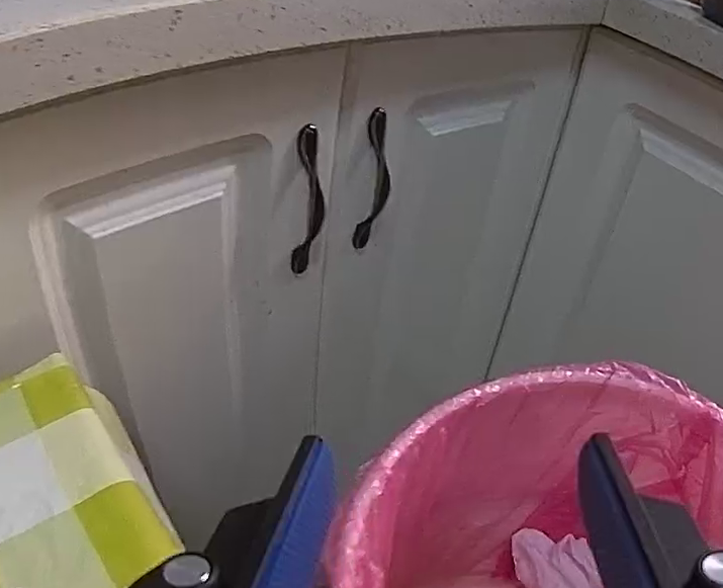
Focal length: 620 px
Question: quick q: point (70, 463) under 0.1 metres from the cam?
Answer: no

Question: Which one's further back, point (273, 200) or point (449, 579)?
Answer: point (273, 200)

Question: How far into the scene is point (5, 395), counting from the camera, in m?
Answer: 0.34

Question: Tell me how much more distant point (197, 389) is than point (13, 259). In m, please.
Answer: 0.18

